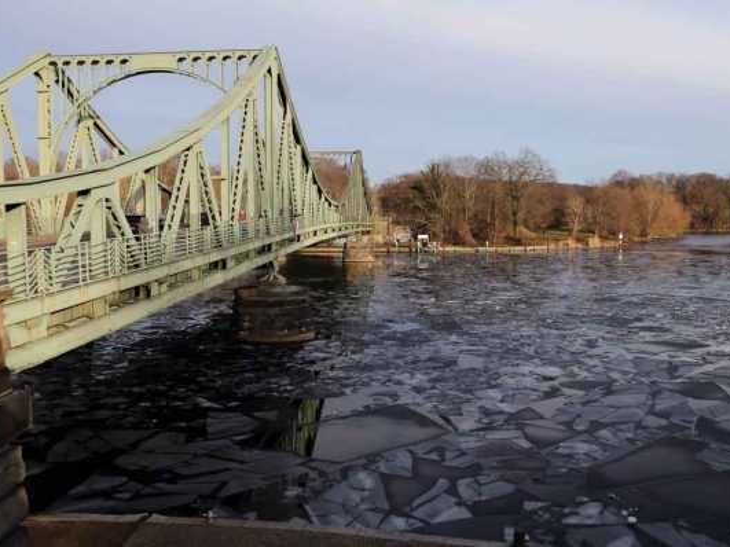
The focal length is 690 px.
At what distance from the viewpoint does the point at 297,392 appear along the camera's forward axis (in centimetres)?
1530

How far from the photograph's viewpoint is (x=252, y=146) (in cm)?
2208

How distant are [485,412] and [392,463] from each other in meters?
3.27

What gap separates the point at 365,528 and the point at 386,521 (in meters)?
0.56

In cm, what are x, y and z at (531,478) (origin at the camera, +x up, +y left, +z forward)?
(-296, -240, 984)

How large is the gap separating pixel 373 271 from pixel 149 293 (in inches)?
1555

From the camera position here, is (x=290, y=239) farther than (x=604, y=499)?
Yes

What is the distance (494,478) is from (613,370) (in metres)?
8.14

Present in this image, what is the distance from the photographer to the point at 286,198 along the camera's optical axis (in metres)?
28.6

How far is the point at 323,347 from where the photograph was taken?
830 inches

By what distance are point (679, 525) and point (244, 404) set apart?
8776mm

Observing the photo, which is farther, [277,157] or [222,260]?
[277,157]

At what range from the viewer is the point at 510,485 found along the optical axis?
9.59 m

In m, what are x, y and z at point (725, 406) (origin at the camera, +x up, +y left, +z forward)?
(-2.63, -7.15, 13.44)

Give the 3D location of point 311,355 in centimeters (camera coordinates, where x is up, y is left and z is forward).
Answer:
(-234, 153, 1980)

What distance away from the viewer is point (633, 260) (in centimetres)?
6122

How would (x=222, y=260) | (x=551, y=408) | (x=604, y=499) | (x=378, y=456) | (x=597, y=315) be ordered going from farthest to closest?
(x=597, y=315) > (x=222, y=260) > (x=551, y=408) > (x=378, y=456) > (x=604, y=499)

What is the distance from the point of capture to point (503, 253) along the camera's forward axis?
73086mm

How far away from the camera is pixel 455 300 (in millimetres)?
32120

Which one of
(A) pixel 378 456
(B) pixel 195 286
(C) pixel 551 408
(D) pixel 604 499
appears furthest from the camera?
(B) pixel 195 286

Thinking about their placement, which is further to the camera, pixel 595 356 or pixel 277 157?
pixel 277 157

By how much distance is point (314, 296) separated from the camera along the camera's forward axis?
118 ft

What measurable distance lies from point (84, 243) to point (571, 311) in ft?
68.9
